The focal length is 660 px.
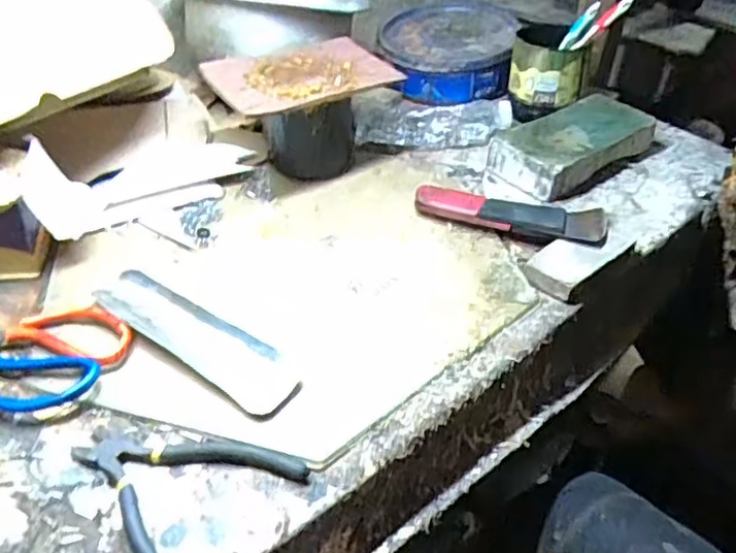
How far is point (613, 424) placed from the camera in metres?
0.764

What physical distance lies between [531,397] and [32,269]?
1.475 feet

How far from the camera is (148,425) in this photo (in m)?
0.457

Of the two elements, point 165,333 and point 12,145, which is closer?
point 165,333

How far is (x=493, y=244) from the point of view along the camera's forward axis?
0.613 meters

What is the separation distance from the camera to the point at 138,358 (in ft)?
1.645

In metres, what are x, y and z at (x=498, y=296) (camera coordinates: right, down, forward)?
(0.111, 0.017, 0.557)

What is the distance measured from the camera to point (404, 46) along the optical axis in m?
0.856

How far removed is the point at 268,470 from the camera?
1.405 ft

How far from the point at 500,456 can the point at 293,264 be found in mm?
240

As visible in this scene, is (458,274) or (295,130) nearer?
(458,274)

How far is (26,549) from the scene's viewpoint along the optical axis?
385 millimetres

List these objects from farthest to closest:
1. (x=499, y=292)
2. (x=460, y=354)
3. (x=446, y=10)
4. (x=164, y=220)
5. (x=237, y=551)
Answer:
1. (x=446, y=10)
2. (x=164, y=220)
3. (x=499, y=292)
4. (x=460, y=354)
5. (x=237, y=551)

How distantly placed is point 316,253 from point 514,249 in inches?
7.24

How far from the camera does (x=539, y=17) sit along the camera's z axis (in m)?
1.069

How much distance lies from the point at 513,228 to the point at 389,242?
117 mm

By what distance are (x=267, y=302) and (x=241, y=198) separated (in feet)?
0.537

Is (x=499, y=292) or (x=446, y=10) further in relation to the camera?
(x=446, y=10)

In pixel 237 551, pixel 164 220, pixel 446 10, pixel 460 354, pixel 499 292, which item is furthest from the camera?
pixel 446 10

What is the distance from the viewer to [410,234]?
62.6 cm

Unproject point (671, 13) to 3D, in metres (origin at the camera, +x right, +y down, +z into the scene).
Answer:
(0.476, -0.411, 1.030)

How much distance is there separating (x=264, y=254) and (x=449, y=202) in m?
0.189

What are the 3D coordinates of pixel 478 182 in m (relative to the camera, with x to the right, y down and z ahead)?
(0.119, -0.101, 0.707)
